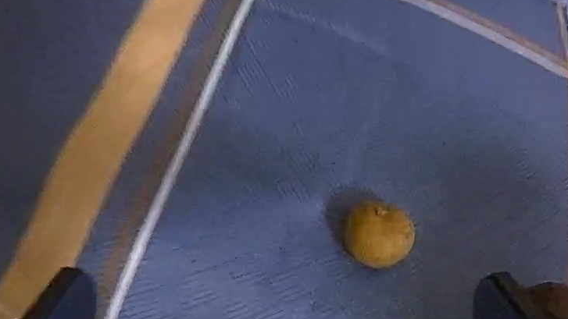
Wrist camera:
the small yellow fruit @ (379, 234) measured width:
3 cm
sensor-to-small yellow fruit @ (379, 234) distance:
17 cm
